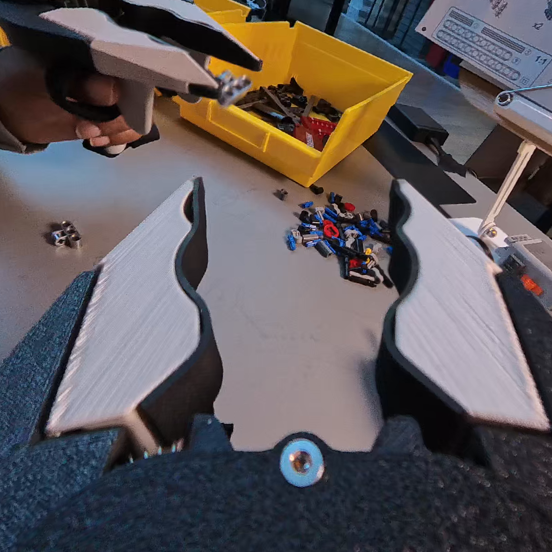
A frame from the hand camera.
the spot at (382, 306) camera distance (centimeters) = 32
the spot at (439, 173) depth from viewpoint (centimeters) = 54
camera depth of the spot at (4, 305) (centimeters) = 24
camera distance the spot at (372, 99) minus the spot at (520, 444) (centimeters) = 33
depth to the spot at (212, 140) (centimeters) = 43
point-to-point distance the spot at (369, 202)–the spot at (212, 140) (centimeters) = 20
